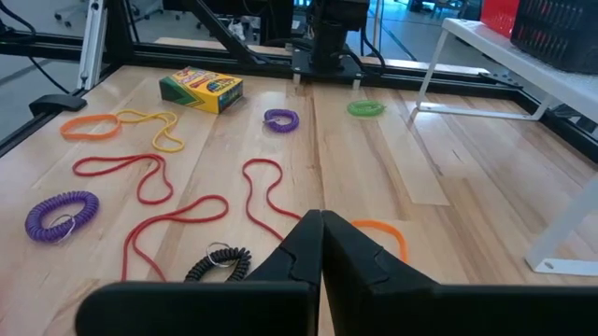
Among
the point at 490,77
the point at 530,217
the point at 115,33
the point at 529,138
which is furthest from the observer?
the point at 490,77

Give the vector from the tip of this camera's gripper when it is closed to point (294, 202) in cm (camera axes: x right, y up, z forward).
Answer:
(-1.2, -1.2, 18.9)

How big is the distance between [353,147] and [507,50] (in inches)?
7.43

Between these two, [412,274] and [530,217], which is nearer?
[412,274]

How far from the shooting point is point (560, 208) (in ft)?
1.085

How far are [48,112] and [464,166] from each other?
0.536 meters

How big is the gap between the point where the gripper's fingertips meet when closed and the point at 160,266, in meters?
0.174

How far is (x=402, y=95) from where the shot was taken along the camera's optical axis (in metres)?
0.540

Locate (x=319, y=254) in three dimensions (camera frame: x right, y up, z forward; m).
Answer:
(0.005, -0.020, 0.072)

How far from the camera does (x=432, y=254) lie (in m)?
0.263

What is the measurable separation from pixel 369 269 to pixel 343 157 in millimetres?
310

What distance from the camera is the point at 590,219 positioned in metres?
0.320

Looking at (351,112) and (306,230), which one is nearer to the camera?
(306,230)

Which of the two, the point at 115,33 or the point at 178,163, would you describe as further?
the point at 115,33

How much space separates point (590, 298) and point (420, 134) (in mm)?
430

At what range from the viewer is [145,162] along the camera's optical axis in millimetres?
324

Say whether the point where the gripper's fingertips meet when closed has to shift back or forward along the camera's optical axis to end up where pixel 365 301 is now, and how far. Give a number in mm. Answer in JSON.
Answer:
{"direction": "back", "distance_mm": 52}

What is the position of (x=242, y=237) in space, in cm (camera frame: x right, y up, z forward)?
(-4.6, -5.7, 25.8)

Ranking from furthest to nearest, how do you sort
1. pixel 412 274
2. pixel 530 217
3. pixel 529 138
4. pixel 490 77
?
pixel 490 77, pixel 529 138, pixel 530 217, pixel 412 274

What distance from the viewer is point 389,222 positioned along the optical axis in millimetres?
288

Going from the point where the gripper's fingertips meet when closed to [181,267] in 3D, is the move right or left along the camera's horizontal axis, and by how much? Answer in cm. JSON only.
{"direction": "left", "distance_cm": 9.8}

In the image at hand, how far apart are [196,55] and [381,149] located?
385mm

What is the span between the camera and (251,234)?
26.1 centimetres

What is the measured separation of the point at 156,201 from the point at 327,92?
341mm

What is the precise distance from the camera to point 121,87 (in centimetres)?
46.2

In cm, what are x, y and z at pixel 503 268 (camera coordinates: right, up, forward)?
(17.8, -8.4, 25.8)

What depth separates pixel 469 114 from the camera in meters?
0.502
